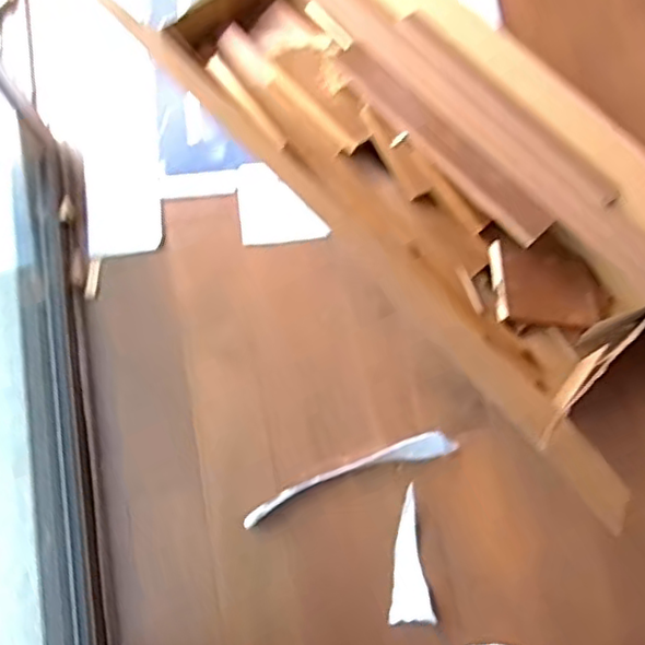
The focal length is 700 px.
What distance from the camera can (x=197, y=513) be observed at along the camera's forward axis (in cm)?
112.3

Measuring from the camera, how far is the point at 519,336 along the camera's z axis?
1.198 m

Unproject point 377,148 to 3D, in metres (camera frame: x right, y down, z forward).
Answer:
(0.090, -0.284, 1.142)

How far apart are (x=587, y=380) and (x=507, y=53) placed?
54.9 centimetres

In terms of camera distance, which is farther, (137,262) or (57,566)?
(137,262)

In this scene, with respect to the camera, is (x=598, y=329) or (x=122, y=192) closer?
(x=598, y=329)

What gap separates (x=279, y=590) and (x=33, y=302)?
60.7cm

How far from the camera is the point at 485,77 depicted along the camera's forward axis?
3.669ft

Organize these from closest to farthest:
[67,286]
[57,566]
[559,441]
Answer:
[559,441] → [57,566] → [67,286]

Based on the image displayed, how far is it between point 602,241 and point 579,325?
13.8 cm

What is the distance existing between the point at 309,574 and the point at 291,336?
0.378 metres

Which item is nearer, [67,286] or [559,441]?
[559,441]

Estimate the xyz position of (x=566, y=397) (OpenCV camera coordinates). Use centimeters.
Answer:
(35.9, 11.0, 103.5)

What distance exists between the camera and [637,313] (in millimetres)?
1079

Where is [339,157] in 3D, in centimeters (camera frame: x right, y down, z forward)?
(2.8, -27.4, 117.0)

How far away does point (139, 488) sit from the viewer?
1133 mm

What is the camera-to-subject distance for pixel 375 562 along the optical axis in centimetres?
111.1

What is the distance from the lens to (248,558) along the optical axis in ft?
3.633

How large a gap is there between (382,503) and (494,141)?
23.79 inches

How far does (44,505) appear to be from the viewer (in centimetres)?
107.7

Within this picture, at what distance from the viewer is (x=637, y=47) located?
1383 millimetres

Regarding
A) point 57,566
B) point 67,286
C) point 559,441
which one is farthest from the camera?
point 67,286

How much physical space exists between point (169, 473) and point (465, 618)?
0.514 m
